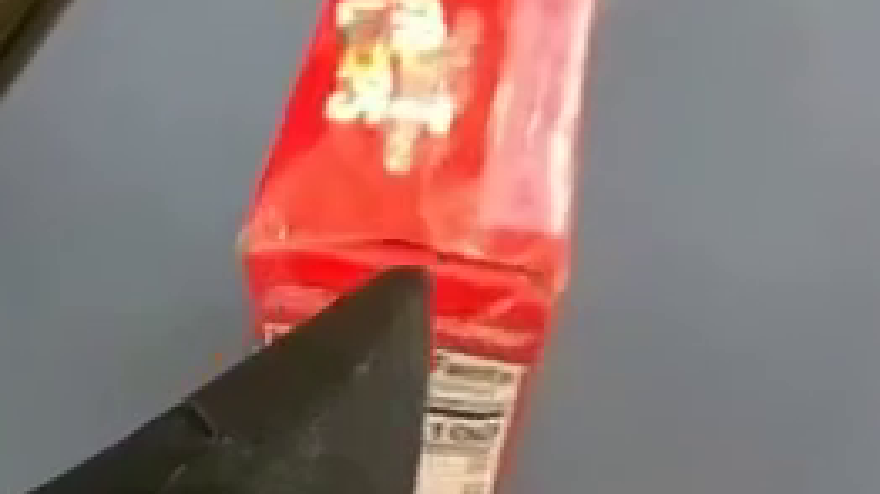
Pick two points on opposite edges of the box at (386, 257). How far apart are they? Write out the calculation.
Physical span ≈ 4.3 cm
Endpoints: (242, 236), (564, 283)
Span in the image = √((564 - 242)² + (283 - 236)²) = 325 px
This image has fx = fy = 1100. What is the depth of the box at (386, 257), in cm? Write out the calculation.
Depth = focal length × physical span / span in the image = 1100 × 4.3 / 325 = 14.6 cm
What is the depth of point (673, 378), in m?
0.279
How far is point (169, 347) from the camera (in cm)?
25.8
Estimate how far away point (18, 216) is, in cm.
27.3
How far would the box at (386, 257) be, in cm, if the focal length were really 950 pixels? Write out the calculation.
Depth = focal length × physical span / span in the image = 950 × 4.3 / 325 = 12.6 cm
